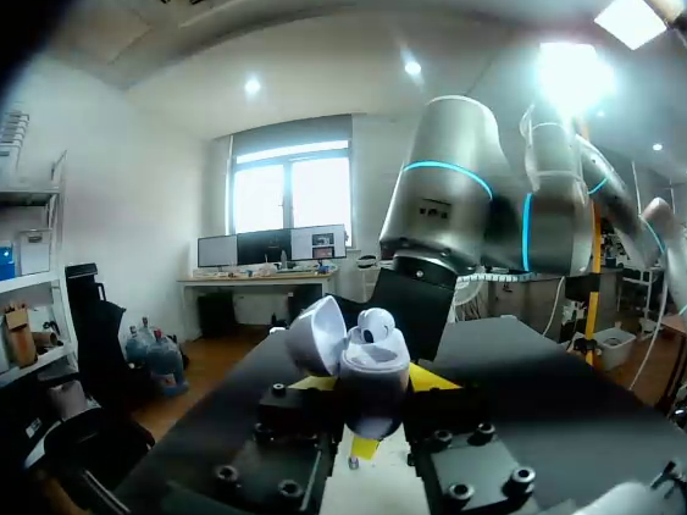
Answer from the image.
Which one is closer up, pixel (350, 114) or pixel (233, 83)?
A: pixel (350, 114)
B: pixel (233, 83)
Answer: B: pixel (233, 83)
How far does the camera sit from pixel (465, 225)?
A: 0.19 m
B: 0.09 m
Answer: A: 0.19 m
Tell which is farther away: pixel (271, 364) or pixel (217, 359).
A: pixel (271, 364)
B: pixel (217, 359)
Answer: B: pixel (217, 359)
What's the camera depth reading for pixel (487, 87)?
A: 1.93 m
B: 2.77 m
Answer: A: 1.93 m
